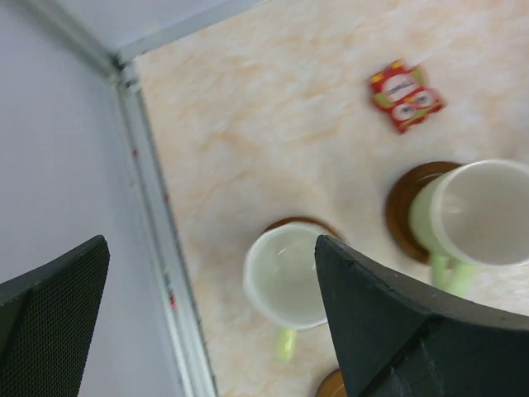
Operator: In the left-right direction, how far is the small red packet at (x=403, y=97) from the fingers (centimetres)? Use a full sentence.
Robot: The side-to-side move that centers the gripper on the small red packet at (x=403, y=97) is 20 cm right.
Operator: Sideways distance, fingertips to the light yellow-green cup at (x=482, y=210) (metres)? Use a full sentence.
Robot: To be in line with the light yellow-green cup at (x=482, y=210), the fingertips should slide 0.24 m right.
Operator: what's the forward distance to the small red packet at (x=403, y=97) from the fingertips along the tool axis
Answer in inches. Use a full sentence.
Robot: Measured along the approach axis, the fingertips are short of the small red packet at (x=403, y=97) by 9 in.
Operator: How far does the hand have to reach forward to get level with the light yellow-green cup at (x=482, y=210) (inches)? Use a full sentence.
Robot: The remaining forward travel before the fingers are even with the light yellow-green cup at (x=482, y=210) is 4 in.
